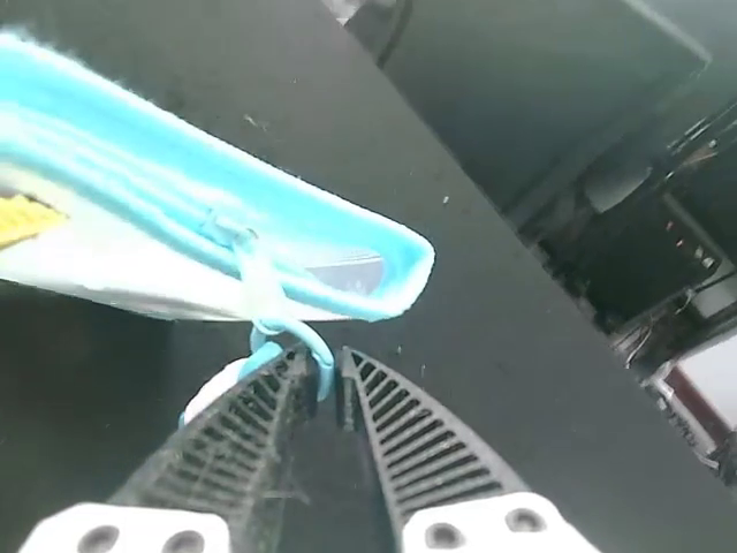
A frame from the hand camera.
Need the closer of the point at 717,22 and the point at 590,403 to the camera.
The point at 590,403.
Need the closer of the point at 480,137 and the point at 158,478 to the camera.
The point at 158,478.
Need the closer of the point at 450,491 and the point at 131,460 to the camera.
The point at 450,491.
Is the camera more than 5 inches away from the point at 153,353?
Yes.
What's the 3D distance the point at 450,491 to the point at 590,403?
About 13.9 inches.
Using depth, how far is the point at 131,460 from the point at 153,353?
About 2.2 inches.
